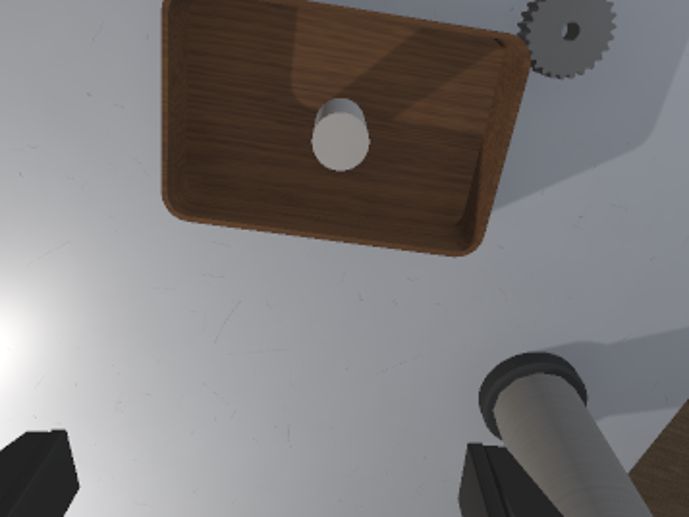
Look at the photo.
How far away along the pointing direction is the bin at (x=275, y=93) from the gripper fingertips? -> 34.1 centimetres.
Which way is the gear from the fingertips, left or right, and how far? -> It's 15.8 centimetres to the right.
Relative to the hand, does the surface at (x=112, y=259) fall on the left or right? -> I'm going with left.
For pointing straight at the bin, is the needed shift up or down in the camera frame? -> It has to go up to point at the bin.
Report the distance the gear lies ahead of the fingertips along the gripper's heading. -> I'd say 32.5 centimetres.
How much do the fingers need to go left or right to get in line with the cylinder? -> Probably 0.9 centimetres to the right.
